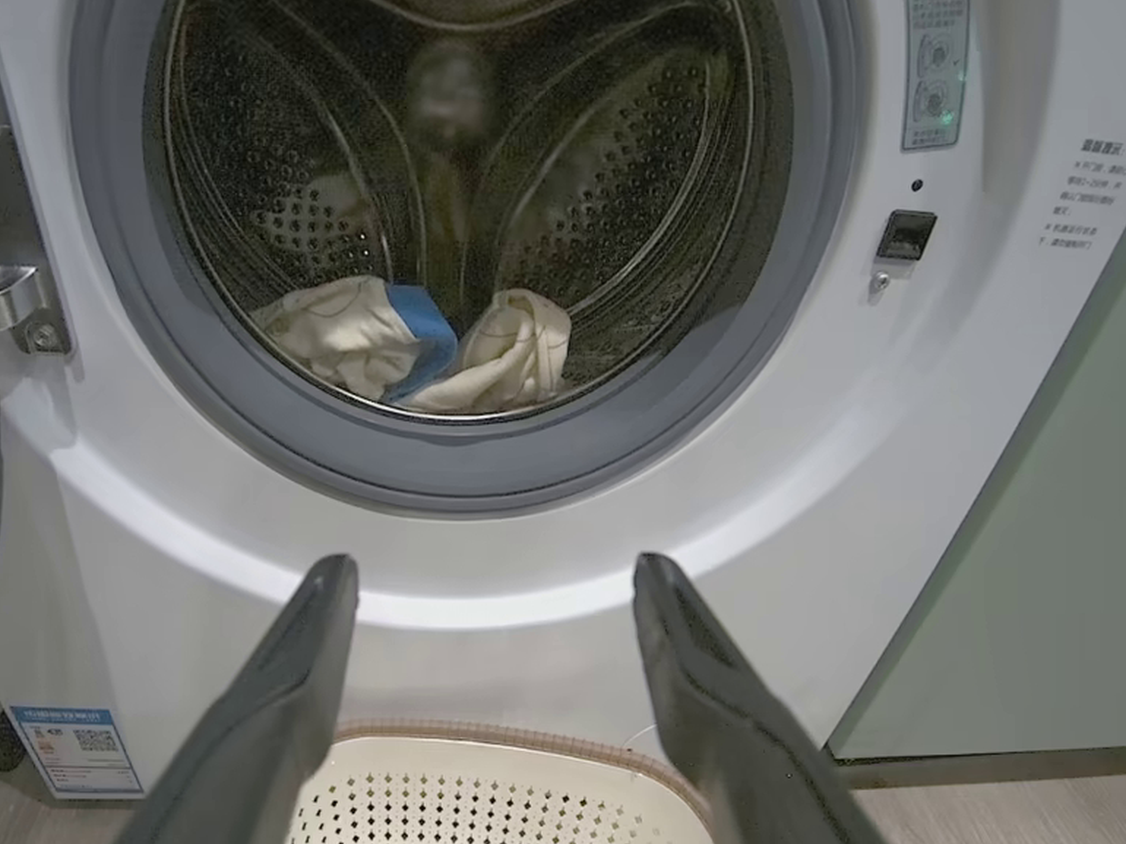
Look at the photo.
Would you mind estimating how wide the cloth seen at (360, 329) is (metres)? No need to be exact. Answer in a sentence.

A gripper closing on the cloth seen at (360, 329) needs an opening of about 0.08 meters.

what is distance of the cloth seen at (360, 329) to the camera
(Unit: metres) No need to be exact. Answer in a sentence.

The distance from the camera to the cloth seen at (360, 329) comes out to 0.42 meters.

